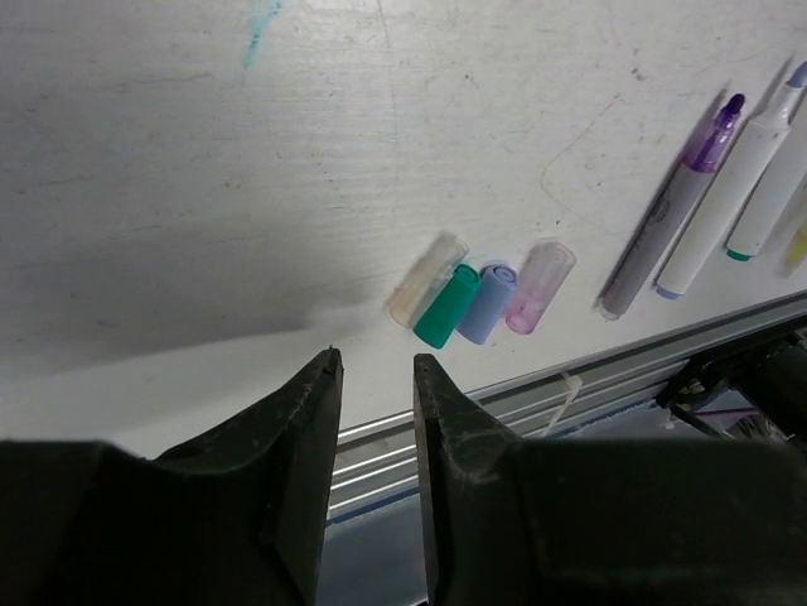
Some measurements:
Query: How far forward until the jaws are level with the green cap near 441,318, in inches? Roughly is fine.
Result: 1
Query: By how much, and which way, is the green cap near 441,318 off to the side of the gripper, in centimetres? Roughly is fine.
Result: 2 right
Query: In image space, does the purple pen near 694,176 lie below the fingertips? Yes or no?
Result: no
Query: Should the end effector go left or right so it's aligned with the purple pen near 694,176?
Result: right
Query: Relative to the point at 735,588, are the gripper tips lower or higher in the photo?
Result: higher
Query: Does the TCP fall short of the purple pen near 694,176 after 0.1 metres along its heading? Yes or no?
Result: no
